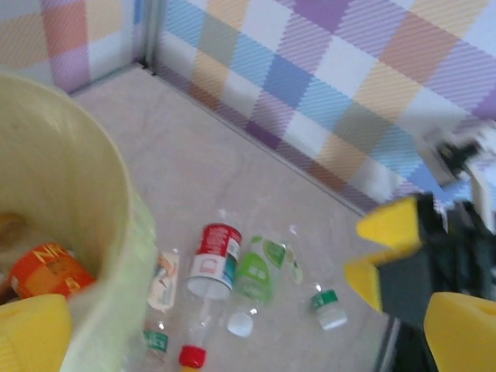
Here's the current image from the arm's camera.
Input: With the camera held level facing north, which way from centre lies the orange bottle at pixel x=36, y=263, east or west?
Output: west
Input: If this photo were mirrored left-to-right, would the red cap at pixel x=192, y=356 appear on the left or right of the orange bottle at pixel x=36, y=263?
Output: left
Input: Should someone push the red cap at pixel x=192, y=356 leftward, as the camera sees it, to bring it within the gripper's reach?
Output: no
